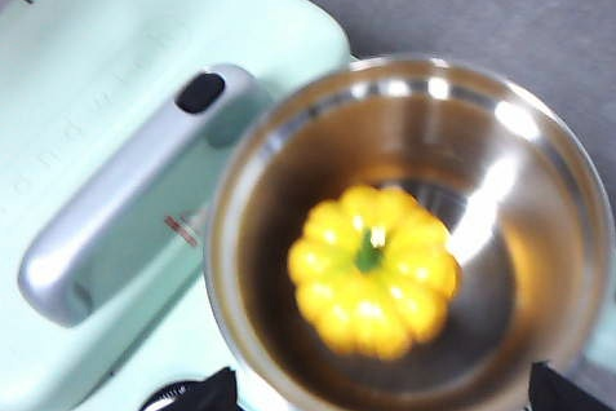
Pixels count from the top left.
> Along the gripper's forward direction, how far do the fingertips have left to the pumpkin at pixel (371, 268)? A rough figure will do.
13 cm
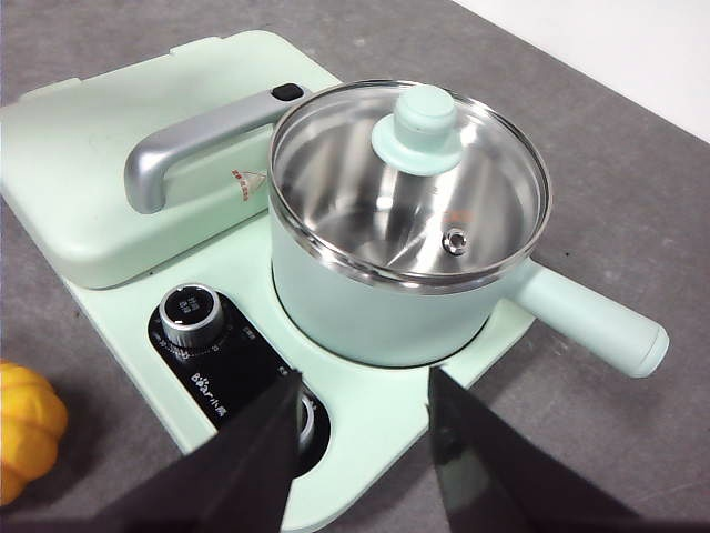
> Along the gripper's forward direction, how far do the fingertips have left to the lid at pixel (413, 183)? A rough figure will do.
16 cm
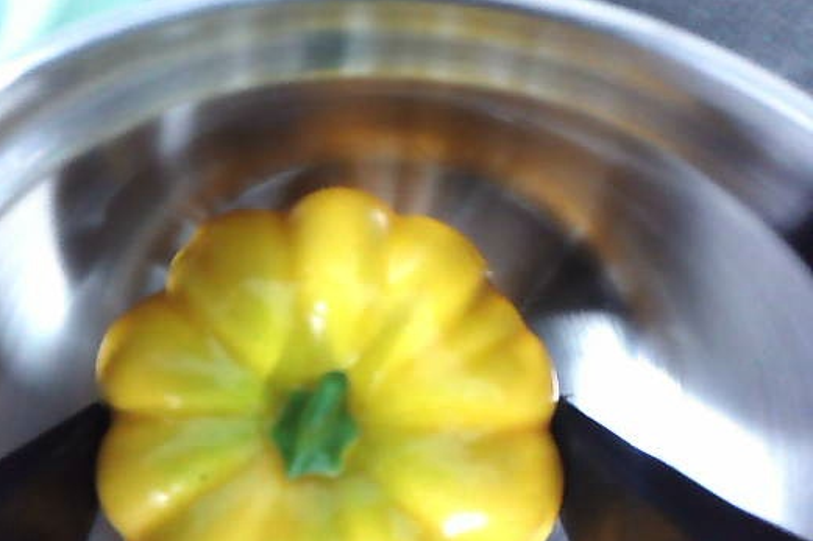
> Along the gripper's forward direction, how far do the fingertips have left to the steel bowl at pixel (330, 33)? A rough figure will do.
2 cm
